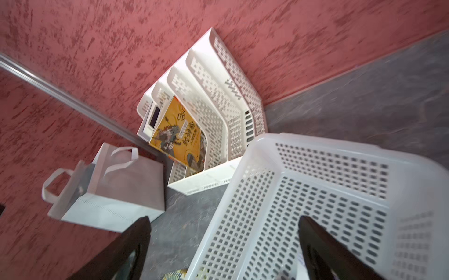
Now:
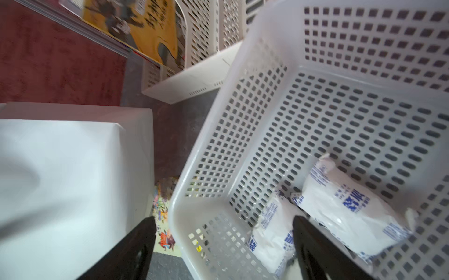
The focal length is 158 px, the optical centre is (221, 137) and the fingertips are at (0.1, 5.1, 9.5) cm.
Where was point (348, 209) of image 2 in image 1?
out of view
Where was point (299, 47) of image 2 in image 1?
[279, 161]
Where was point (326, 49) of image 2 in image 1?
[296, 164]
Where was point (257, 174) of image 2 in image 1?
[259, 264]
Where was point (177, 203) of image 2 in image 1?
out of view
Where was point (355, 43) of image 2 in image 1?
[314, 164]
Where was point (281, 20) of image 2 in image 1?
[264, 147]
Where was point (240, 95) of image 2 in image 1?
[241, 191]
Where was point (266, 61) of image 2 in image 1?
[258, 169]
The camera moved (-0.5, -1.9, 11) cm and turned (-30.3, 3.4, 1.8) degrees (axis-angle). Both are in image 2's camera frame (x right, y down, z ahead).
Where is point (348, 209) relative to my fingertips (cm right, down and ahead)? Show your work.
Same point in image 1: out of view, so can't triangulate
Depth ~ 17.7 cm
Right of the camera ~ 14.3 cm
Down from the camera ~ 7.6 cm
Offset = (right, down, depth) - fingertips = (14.3, 7.6, 17.7) - (0.1, 5.1, 9.5) = (14.2, 2.5, 8.2) cm
Between the fingers? no
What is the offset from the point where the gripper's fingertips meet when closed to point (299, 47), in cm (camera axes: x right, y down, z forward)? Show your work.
Same point in image 1: (279, 161)
Lens distortion: small
Without the rotation = (279, 161) rotated by (30.3, -3.4, -1.8) degrees = (271, 73)
Parallax in x = 271 - 299 = -28 px
Pixels from centre = 271 - 221 = 50 px
Depth = (focal length * move right - pixels from centre * move ahead) / parallax = (158 * (-0.5) - 50 * 11) / (-28) = (-79 - 550) / (-28) = -629 / (-28) = 22.5 cm
Right of the camera ~ 11.1 cm
Down from the camera ~ -12.0 cm
Offset = (right, down, depth) - fingertips = (11.1, -12.0, 22.5) - (0.1, 5.1, 9.5) = (11.0, -17.1, 13.0) cm
Between the fingers? no
